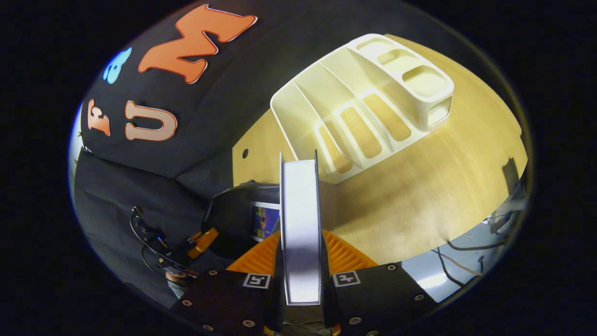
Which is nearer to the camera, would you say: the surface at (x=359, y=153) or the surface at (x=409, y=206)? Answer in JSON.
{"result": "surface at (x=409, y=206)"}
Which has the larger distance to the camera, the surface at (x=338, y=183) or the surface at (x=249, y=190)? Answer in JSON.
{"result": "surface at (x=249, y=190)"}
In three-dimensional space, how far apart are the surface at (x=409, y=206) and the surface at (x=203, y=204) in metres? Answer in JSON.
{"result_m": 1.250}
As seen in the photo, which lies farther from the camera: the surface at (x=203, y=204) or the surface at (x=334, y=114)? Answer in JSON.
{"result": "surface at (x=203, y=204)"}
